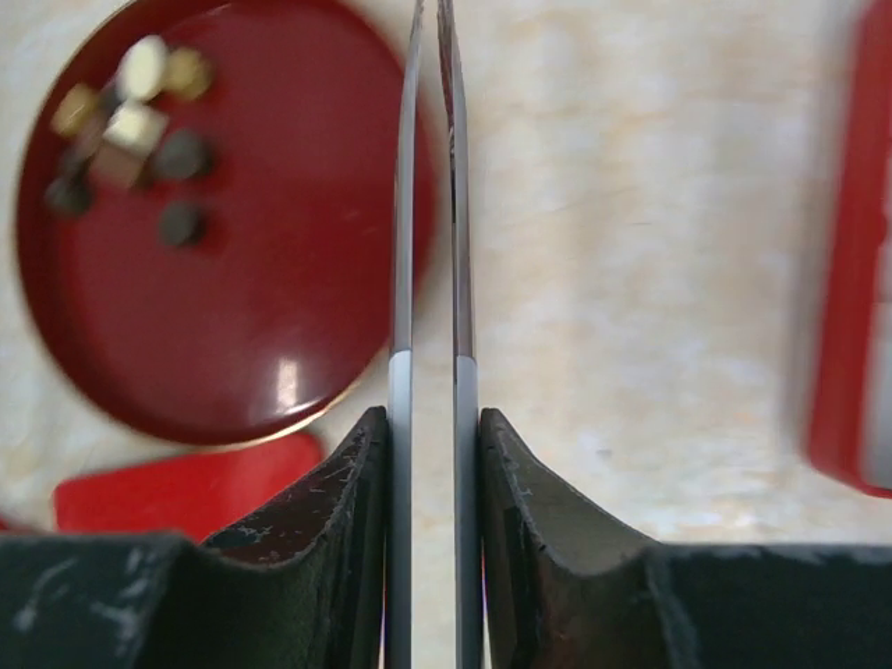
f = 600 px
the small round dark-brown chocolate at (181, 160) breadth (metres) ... 0.035
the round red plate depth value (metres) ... 0.388
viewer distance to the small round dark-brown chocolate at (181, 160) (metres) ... 0.378
